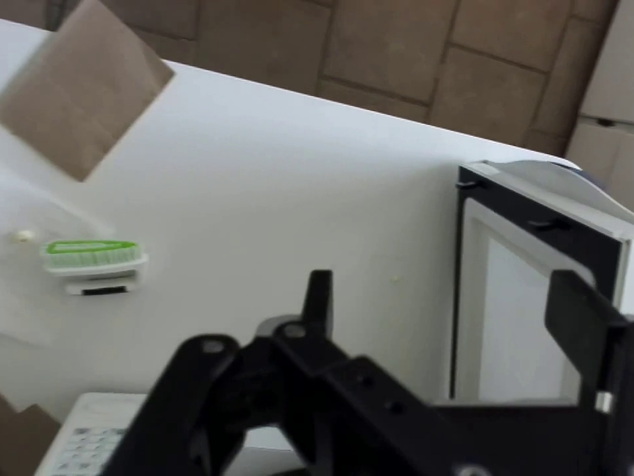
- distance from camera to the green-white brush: 0.559 m.
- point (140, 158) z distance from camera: 0.561 m.
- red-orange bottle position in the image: No red-orange bottle in view.
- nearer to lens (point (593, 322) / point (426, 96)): Point (593, 322).
